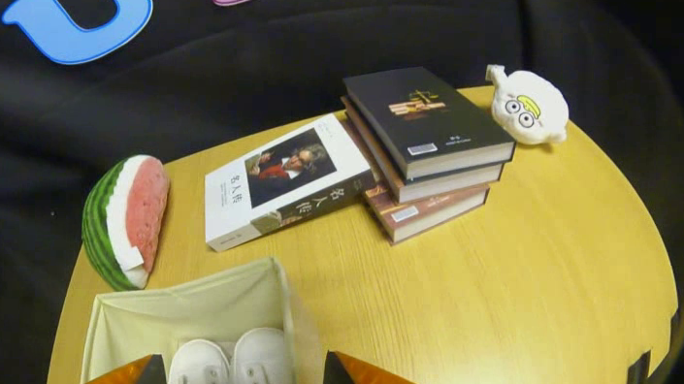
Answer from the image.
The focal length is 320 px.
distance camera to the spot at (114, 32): 45 cm
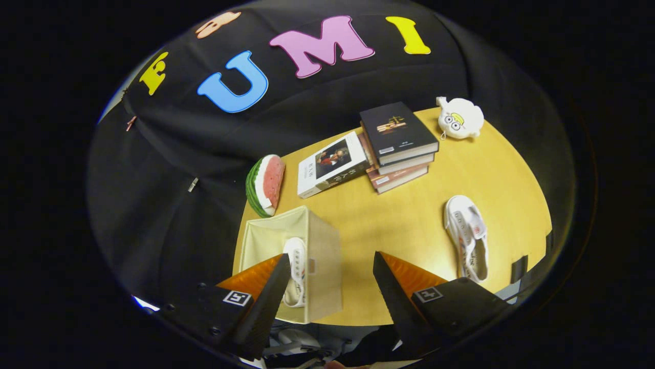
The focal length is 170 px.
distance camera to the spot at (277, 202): 62 cm
